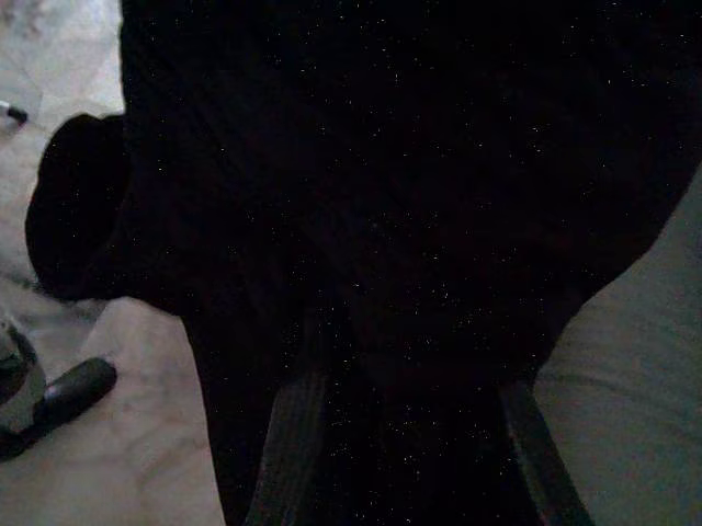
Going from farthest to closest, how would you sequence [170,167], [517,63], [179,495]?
[179,495] > [170,167] > [517,63]

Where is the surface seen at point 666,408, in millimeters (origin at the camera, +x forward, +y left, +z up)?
(374, -269, -129)

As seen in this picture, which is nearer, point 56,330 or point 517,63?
point 517,63

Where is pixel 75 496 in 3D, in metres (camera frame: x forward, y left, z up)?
(0.573, 0.363, -0.314)

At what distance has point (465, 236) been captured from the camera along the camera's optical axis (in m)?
0.069

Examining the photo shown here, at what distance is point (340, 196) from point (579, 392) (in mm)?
398

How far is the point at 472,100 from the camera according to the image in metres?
0.066

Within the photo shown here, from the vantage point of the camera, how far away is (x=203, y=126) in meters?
0.078

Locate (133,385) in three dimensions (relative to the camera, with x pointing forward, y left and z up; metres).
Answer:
(0.650, 0.325, -0.190)

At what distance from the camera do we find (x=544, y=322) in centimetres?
7.0

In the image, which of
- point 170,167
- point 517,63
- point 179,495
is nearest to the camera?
point 517,63

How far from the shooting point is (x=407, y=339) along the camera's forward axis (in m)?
0.068

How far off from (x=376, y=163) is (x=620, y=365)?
412 mm

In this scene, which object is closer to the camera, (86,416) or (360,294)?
(360,294)

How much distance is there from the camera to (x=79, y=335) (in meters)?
0.668

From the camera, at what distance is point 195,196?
0.086m

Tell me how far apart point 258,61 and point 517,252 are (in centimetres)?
5.2

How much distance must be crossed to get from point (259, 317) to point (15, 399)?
22.84 inches

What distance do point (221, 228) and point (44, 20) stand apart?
3.869 ft

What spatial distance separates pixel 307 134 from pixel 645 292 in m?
0.463

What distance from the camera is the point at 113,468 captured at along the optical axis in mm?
596

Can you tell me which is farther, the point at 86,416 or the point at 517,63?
the point at 86,416

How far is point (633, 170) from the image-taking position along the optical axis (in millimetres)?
72
